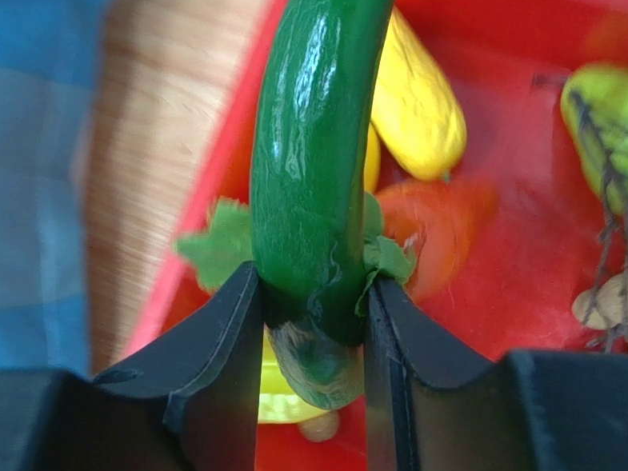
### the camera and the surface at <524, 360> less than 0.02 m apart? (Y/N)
N

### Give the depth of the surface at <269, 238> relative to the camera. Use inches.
4.9 in

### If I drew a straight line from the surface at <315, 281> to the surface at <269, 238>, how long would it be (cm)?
1.5 cm

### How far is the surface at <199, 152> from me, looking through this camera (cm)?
35.9 cm

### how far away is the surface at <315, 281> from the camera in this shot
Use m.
0.126 m

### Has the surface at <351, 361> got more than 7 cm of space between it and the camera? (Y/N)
Y

